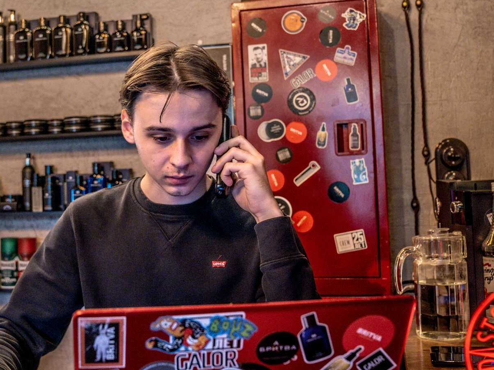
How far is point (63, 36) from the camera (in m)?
2.39
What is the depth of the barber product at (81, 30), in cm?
238.4
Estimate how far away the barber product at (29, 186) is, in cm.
243.4
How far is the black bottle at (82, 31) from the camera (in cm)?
238.4
